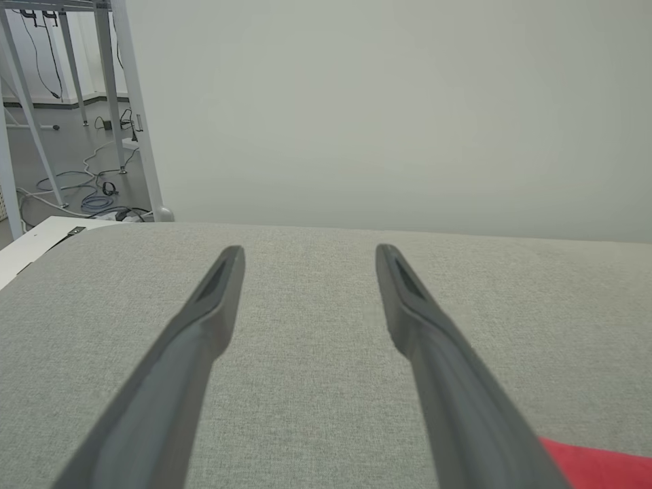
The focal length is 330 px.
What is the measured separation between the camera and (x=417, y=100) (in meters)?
0.593

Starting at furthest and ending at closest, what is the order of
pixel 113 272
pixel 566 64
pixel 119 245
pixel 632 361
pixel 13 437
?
pixel 566 64
pixel 119 245
pixel 113 272
pixel 632 361
pixel 13 437

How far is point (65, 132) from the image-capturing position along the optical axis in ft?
6.510

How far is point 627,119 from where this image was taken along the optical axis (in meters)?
0.598

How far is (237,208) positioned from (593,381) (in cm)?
64.8

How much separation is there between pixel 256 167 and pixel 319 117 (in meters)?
0.167

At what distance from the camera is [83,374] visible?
0.851 feet

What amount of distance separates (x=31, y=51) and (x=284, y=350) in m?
3.132

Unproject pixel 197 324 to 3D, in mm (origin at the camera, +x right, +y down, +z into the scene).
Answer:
(-28, 18, 72)

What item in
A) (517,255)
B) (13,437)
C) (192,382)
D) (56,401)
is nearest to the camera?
(192,382)

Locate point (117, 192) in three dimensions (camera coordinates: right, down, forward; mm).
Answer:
(-896, -224, 1335)

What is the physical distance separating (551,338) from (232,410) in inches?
12.08

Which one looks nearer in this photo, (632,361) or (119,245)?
(632,361)

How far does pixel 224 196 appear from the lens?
723 mm

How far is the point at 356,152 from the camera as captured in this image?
2.143 ft

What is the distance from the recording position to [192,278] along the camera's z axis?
36.6 centimetres

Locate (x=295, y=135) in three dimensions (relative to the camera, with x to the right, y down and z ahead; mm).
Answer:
(-60, -215, 638)

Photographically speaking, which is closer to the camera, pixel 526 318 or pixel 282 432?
pixel 282 432

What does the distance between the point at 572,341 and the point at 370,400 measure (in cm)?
21.8

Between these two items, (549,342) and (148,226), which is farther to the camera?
(148,226)

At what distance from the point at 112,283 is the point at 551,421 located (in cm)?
43.4

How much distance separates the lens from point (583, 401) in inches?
11.24

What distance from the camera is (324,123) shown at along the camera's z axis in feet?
2.042
